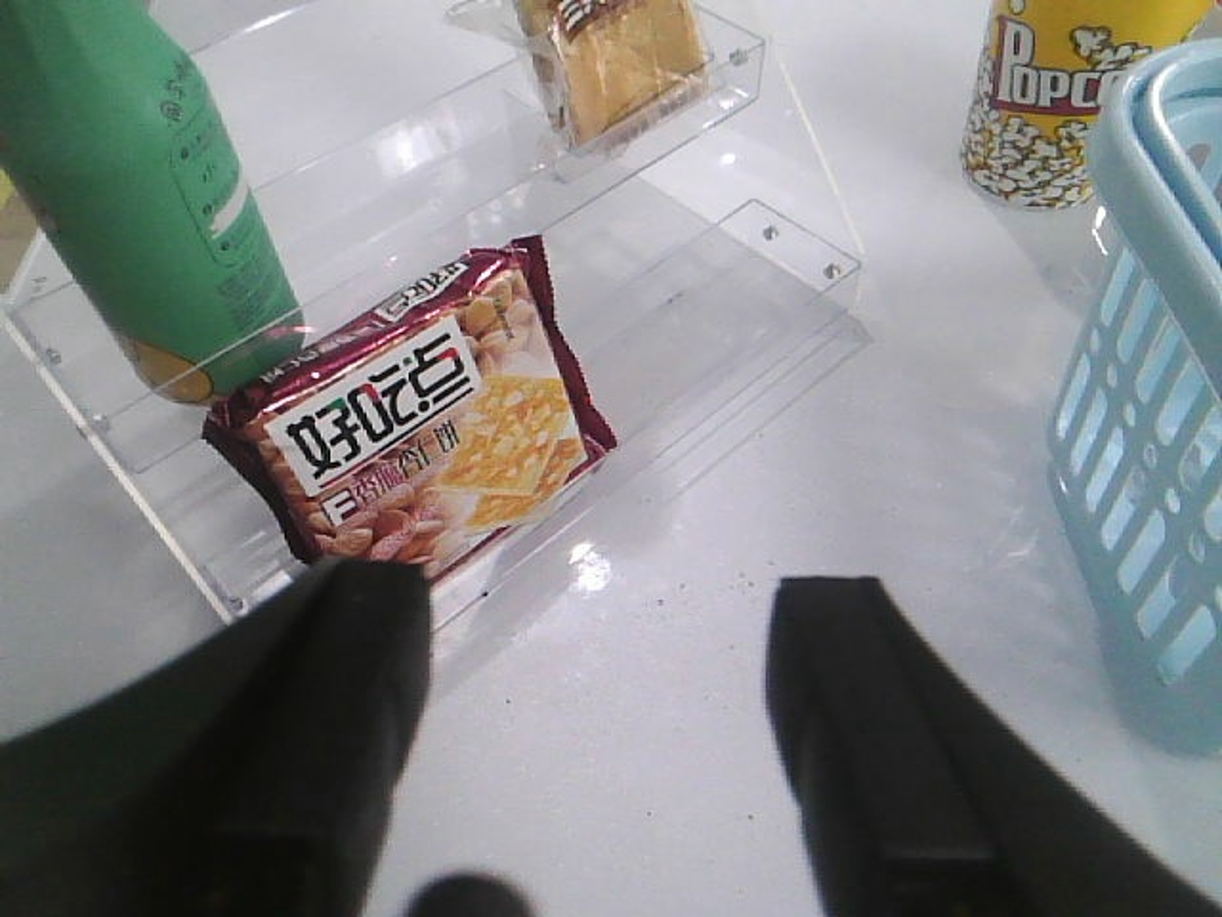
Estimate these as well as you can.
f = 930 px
In a horizontally mirrored copy of this shot, the dark red-brown snack wrapper at (422, 430) sits on which side of the popcorn cup at (1054, 56), left or right?
Right
In the camera's view, should the gripper head left or right to get from the popcorn cup at (1054, 56) to the dark red-brown snack wrapper at (422, 430)?
Left
If arms enter from the left and right edges of the photo and the nearer arm always does the grasp, should the left arm take the basket at (1135, 438)?
No
In a depth visualization where nearer surfaces are drawn brighter, which would appear brighter, the popcorn cup at (1054, 56) or the green plastic bottle at (117, 148)?
The green plastic bottle
Scanning this photo from bottom to top, which of the dark red-brown snack wrapper at (422, 430) or the popcorn cup at (1054, 56) do you reach last?
The popcorn cup
Sharing only one half of the picture, left or right, which half would mostly show the basket at (1135, 438)?
Right
